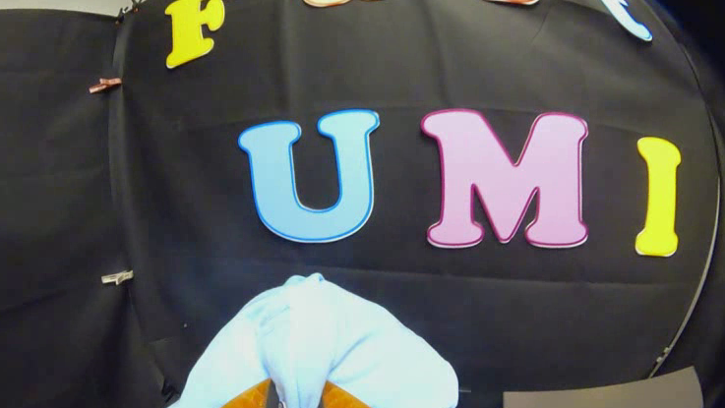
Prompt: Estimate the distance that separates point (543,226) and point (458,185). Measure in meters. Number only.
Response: 0.209

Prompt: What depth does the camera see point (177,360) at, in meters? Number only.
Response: 0.861

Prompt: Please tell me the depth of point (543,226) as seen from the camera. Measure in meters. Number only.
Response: 0.602

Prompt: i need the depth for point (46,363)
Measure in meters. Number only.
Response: 0.458

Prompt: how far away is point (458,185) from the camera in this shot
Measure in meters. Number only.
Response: 0.642

